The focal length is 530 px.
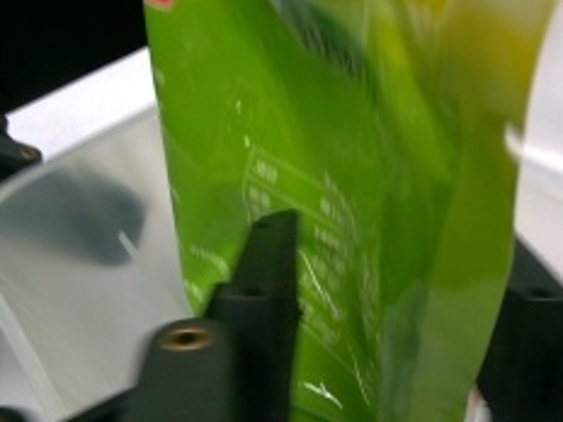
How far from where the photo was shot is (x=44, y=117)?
393mm

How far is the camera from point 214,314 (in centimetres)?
7.6

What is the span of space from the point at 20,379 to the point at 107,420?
0.620 ft

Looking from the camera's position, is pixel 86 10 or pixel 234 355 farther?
pixel 86 10

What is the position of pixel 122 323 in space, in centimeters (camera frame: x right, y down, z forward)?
(-5.9, 4.3, 20.3)

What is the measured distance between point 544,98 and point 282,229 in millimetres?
192

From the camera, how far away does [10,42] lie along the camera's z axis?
87.9 centimetres

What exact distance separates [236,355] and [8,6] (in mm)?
941

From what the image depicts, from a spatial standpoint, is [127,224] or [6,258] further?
[127,224]

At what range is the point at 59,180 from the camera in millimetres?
169

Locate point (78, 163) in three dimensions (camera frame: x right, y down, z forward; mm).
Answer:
(-63, -15, 171)

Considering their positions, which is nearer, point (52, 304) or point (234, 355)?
point (234, 355)

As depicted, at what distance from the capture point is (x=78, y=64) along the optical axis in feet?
3.138

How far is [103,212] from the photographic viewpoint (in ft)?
0.600

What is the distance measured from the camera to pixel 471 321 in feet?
0.229

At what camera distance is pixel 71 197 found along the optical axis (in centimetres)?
17.4

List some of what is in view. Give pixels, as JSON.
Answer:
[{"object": "green bag", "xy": [350, 163]}]

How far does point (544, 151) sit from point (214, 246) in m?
0.182
